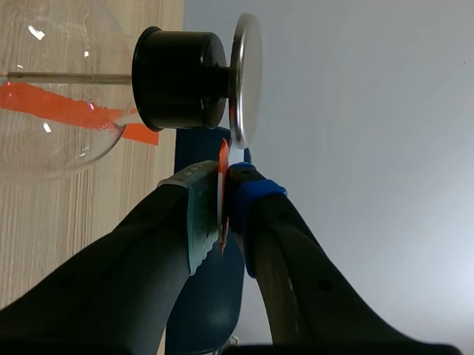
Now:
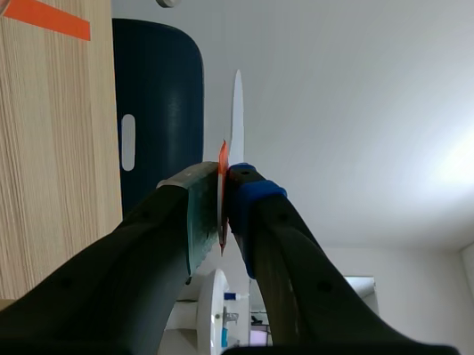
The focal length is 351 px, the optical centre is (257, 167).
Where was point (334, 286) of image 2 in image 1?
on the gripper
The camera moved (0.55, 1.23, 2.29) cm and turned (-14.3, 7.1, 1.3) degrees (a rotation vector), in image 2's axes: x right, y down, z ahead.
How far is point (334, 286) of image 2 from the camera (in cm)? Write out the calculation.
In image 1: it moves with the camera, so can't triangulate
Estimated depth: about 6.6 cm
